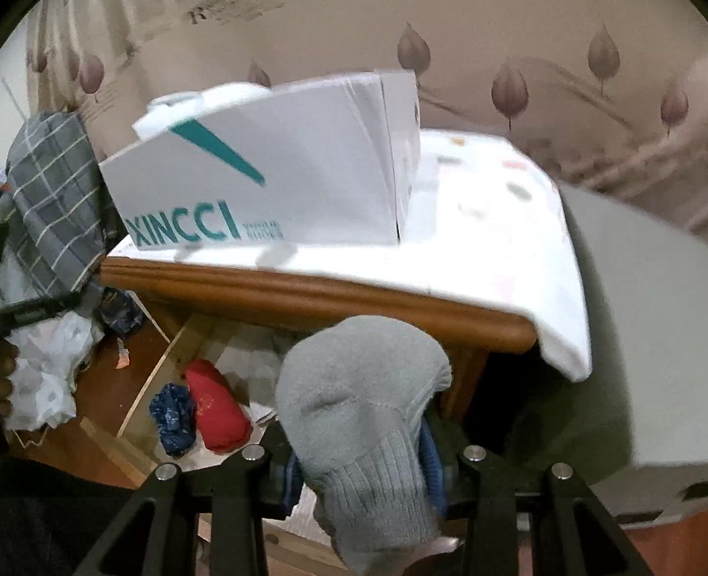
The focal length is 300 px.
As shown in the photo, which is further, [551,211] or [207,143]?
[551,211]

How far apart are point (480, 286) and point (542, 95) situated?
388 millimetres

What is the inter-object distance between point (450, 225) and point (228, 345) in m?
0.387

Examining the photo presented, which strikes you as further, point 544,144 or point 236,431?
point 544,144

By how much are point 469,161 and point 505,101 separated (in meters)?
0.165

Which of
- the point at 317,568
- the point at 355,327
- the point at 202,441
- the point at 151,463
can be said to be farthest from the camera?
the point at 202,441

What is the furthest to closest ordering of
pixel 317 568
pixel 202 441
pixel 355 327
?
pixel 202 441, pixel 317 568, pixel 355 327

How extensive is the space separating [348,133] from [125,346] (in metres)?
1.148

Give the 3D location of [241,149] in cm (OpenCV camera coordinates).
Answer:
(-7.3, -9.1, 17.1)

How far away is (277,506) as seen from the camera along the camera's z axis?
0.201ft

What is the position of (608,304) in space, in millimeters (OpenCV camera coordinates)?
(205, 7, 178)

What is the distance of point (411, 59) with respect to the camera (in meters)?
0.366

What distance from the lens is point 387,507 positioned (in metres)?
0.073

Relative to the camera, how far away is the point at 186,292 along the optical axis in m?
0.230

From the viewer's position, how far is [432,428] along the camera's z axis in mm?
88

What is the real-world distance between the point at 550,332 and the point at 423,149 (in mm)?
314

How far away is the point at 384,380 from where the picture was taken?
0.094 metres

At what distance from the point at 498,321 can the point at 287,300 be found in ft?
0.430

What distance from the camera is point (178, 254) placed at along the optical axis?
0.806 feet

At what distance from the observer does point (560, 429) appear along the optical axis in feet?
0.686

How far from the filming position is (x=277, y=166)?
0.177 meters

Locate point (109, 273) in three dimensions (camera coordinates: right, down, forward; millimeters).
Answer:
(-301, -27, 280)

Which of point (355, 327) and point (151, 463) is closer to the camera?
point (355, 327)
